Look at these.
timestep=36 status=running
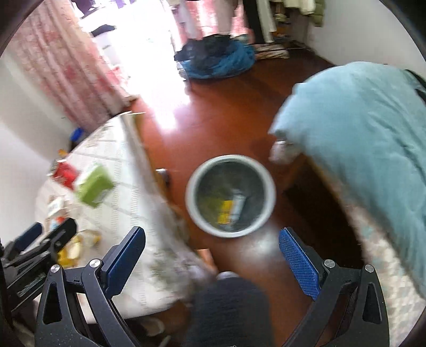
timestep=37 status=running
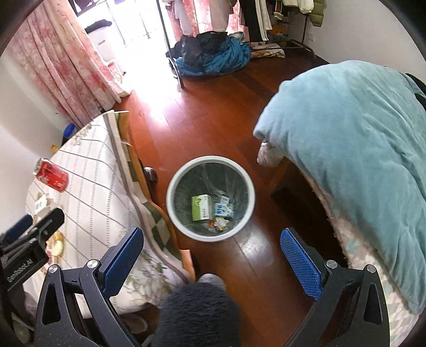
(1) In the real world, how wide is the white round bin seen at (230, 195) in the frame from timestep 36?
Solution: 0.261 m
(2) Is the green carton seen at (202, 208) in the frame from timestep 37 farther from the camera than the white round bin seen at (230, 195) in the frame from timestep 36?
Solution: No
